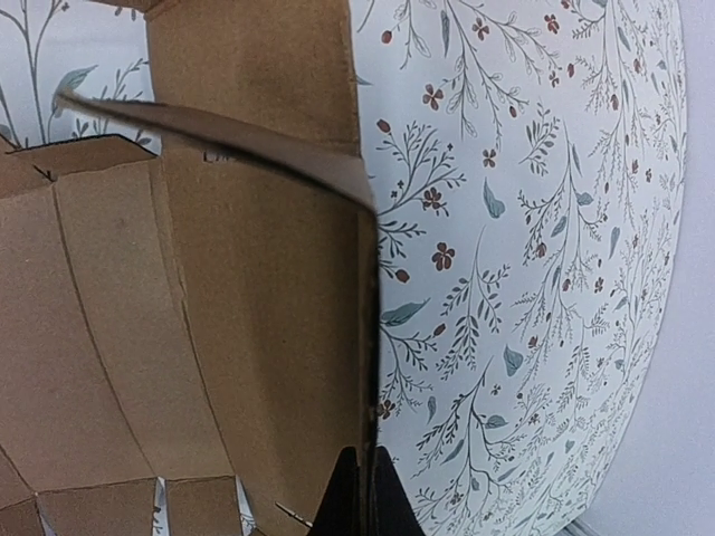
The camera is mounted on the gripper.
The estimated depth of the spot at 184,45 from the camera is 11.8 cm.
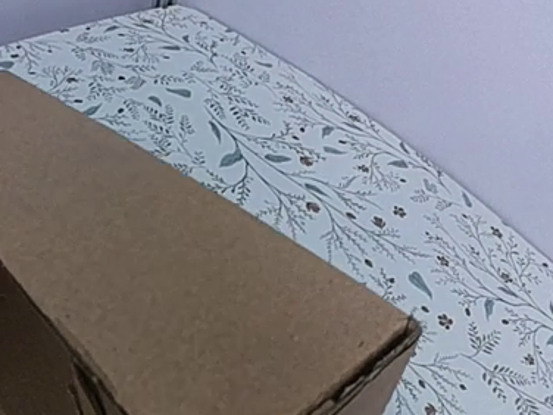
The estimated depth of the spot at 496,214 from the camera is 61.9 cm.
